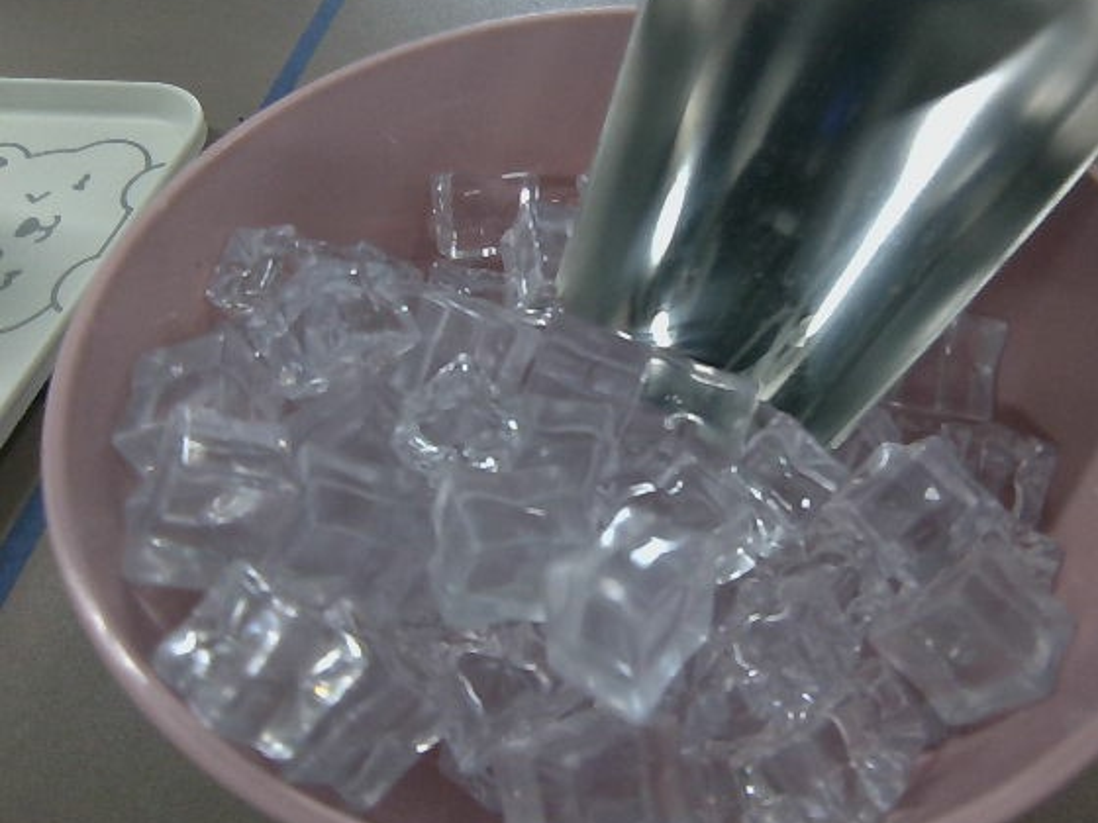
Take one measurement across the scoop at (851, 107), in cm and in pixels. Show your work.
Real size ≈ 8.5 cm
Edge pixels: (633, 26), (1069, 188)
Size in pixels = √((1069 - 633)² + (188 - 26)²) = 465 px
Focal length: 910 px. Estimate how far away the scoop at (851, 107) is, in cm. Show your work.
Distance from the camera = focal length × real size / size in pixels = 910 × 8.5 / 465 = 16.6 cm
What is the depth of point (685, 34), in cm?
16.3
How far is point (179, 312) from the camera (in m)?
0.19
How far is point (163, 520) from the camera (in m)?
0.16
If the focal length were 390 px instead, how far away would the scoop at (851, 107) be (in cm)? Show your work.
Distance from the camera = focal length × real size / size in pixels = 390 × 8.5 / 465 = 7.1 cm
